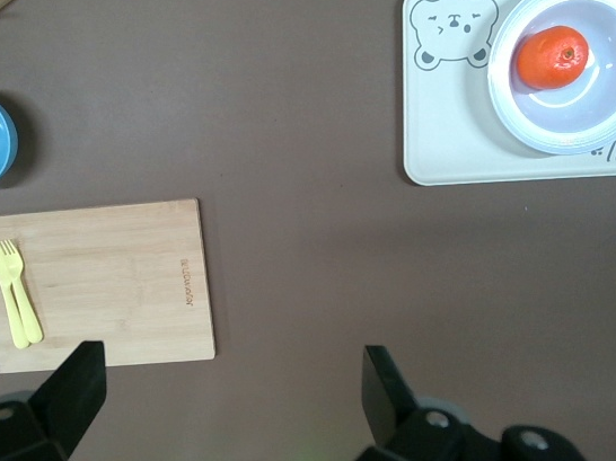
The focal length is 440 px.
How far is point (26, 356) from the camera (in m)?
0.647
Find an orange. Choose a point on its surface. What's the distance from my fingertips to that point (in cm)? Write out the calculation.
Where the fingertips would meet: pixel (234, 369), depth ≈ 16.4 cm
Orange: pixel (553, 58), depth ≈ 53.3 cm
Ahead = object depth - fingertip depth = 53.3 - 16.4 = 36.9 cm
Right of the fingertips ≈ 36.9 cm
Down from the fingertips ≈ -24.2 cm
Straight-line distance = √(ahead² + right² + down²) = √(36.9² + 36.9² + (-24.2)²) = 57.5 cm
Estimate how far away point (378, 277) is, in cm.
63.0
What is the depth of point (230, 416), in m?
0.670
